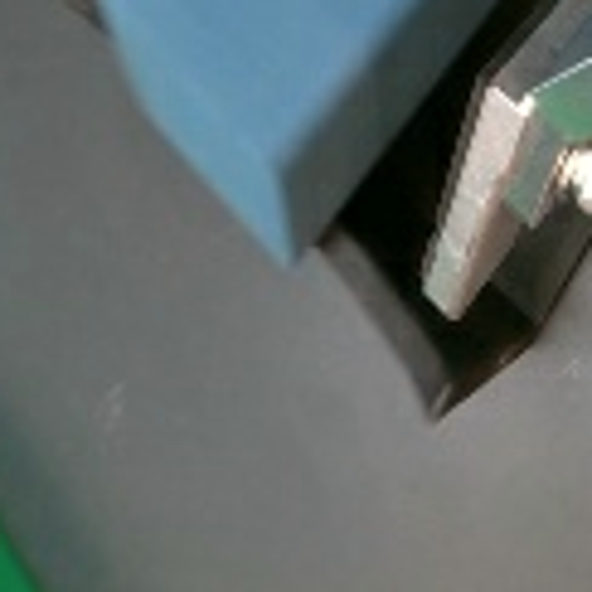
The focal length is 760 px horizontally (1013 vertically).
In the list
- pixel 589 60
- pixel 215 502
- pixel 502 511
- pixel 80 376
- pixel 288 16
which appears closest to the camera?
pixel 589 60

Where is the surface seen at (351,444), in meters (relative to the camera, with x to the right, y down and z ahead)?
(0.016, 0.032, 0.224)

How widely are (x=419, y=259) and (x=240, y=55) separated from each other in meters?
0.058

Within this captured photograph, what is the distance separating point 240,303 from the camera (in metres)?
0.239

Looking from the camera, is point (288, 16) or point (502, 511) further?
point (502, 511)

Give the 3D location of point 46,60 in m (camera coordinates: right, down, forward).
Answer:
(-0.093, -0.066, 0.272)

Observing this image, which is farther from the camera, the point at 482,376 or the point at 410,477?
the point at 410,477

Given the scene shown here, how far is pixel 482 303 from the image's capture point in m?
0.176

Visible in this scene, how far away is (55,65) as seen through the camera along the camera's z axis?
0.270 m

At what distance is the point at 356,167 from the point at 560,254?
0.213 ft

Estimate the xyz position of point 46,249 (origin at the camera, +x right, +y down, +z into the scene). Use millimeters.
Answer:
(-94, -13, 278)

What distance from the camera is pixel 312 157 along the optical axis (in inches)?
5.20

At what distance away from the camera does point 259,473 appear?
240mm

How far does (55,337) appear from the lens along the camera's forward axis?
278mm

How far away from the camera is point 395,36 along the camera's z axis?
0.134 m

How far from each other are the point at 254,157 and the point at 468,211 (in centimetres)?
3.6

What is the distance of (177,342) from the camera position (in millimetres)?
252

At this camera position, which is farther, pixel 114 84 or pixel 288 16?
pixel 114 84

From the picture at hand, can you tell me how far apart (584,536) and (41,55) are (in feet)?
0.702

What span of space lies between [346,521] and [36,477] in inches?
5.08

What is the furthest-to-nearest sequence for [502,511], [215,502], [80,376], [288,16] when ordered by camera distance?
[80,376], [215,502], [502,511], [288,16]

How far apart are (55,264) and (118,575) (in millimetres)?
87

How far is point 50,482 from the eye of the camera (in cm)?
28.4
